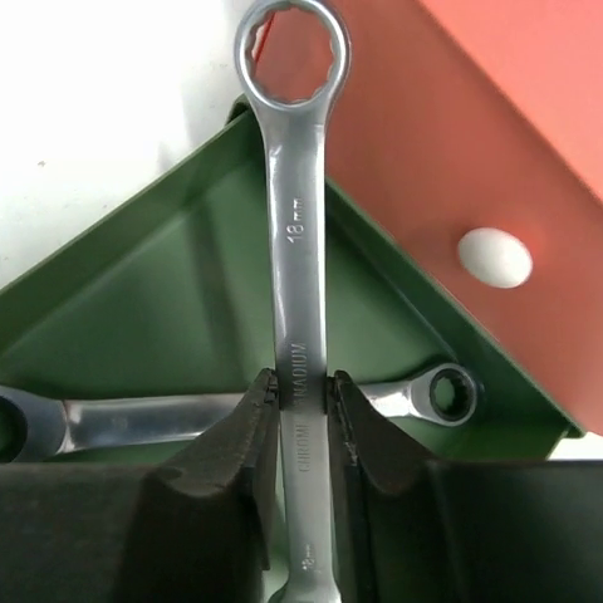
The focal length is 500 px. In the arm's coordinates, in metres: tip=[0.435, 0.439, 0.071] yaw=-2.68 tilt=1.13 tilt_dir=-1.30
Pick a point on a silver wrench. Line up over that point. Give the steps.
Silver wrench: pixel (295, 251)
Spot straight below the gripper: (303, 382)
Error right in the picture ≈ -0.014 m
Error up in the picture ≈ 0.028 m
Picture right, in the arm's axes = (cos(yaw), sin(yaw)) = (cos(-2.68), sin(-2.68)) = (-0.895, -0.445)
Picture up, in the arm's axes = (-sin(yaw), cos(yaw)) = (0.445, -0.895)
Move = error right × picture right + error up × picture up = -0.014 × (-0.895, -0.445) + 0.028 × (0.445, -0.895) = (0.025, -0.019) m
Target = tip + move = (0.435, 0.439) + (0.025, -0.019) = (0.460, 0.420) m
Distance to move = √(0.025² + (-0.019)²) = 0.031 m
Lined up before moving (within 0.02 m)? 0.031 ≥ 0.02, so no
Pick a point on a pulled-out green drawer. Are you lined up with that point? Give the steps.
Pulled-out green drawer: pixel (152, 302)
Spot straight below the gripper: (303, 382)
Error right in the picture ≈ -0.040 m
Error up in the picture ≈ 0.039 m
Picture right, in the arm's axes = (cos(yaw), sin(yaw)) = (cos(-2.68), sin(-2.68)) = (-0.895, -0.445)
Picture up, in the arm's axes = (-sin(yaw), cos(yaw)) = (0.445, -0.895)
Move = error right × picture right + error up × picture up = -0.040 × (-0.895, -0.445) + 0.039 × (0.445, -0.895) = (0.053, -0.017) m
Target = tip + move = (0.435, 0.439) + (0.053, -0.017) = (0.488, 0.422) m
Distance to move = √(0.053² + (-0.017)²) = 0.056 m
Lined up (within 0.02 m)? 0.056 ≥ 0.02, so no
